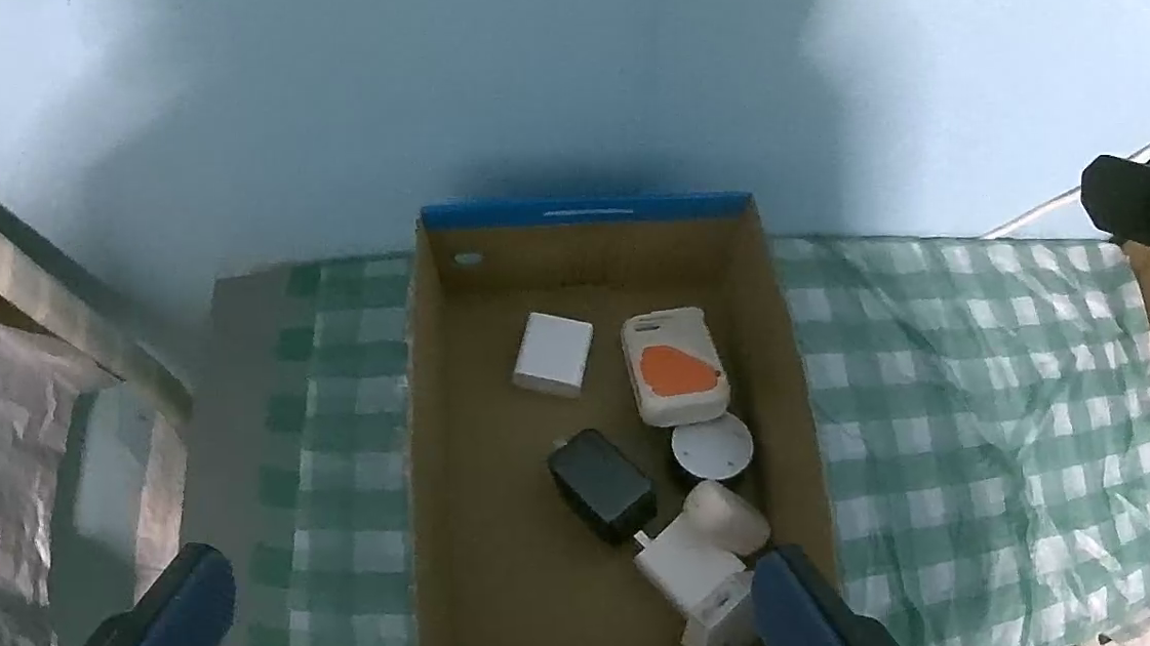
**How much distance lies between the white round disc at (712,449) and the blue-rimmed cardboard box at (602,213), point to point?
A. 33.8 inches B. 11.7 inches C. 19.9 inches D. 6.9 inches**
D

**What's the end-to-end length of the black charger?
A. 3.0 inches B. 1.4 inches**
A

**which of the black charger and the white square adapter does the camera see from farther away
A. the black charger B. the white square adapter**
B

**What width must the gripper clear to close on the white square adapter?
A. 1.2 inches B. 2.0 inches C. 3.1 inches D. 5.0 inches**
B

**Let me know the depth of the green checked cloth.
A. 35.4 inches B. 76.2 inches C. 7.6 inches D. 16.4 inches**
D

